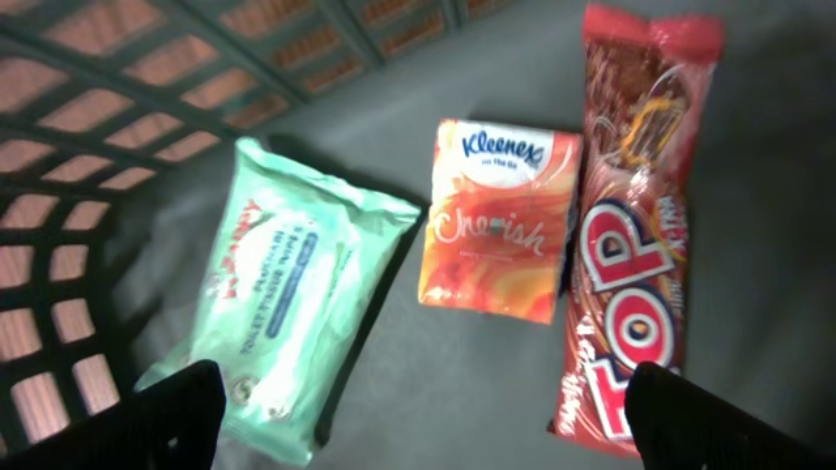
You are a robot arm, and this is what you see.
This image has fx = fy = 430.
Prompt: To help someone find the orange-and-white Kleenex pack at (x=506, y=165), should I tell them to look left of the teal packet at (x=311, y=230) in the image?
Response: no

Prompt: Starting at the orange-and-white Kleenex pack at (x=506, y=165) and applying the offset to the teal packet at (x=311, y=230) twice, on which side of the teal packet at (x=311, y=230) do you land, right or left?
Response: left

